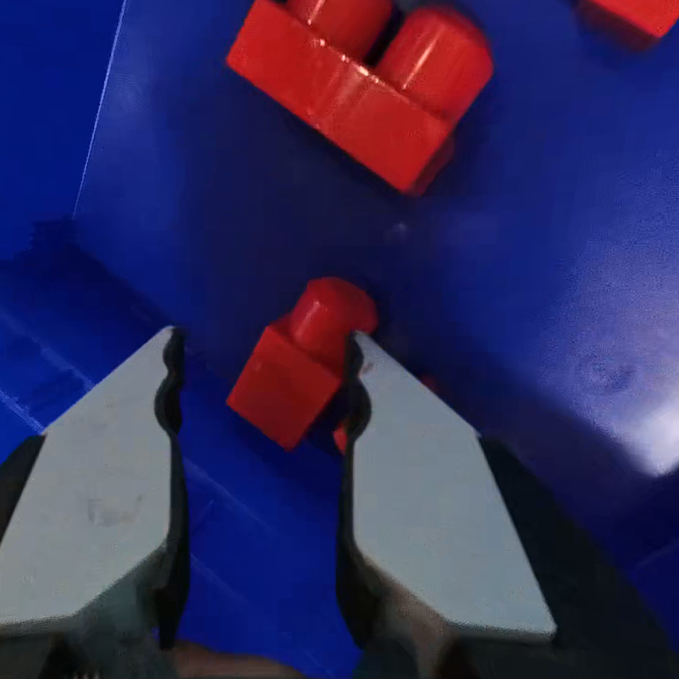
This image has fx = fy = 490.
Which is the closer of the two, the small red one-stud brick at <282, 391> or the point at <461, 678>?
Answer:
The point at <461, 678>, it seems.
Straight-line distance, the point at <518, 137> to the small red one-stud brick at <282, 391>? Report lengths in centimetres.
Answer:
It's about 10 cm.
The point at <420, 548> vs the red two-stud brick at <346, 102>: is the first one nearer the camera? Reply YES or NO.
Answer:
YES
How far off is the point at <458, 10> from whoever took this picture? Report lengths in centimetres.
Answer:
15 cm.
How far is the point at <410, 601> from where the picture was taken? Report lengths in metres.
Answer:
About 0.06 m.
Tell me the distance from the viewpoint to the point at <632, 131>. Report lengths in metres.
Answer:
I'd say 0.15 m.
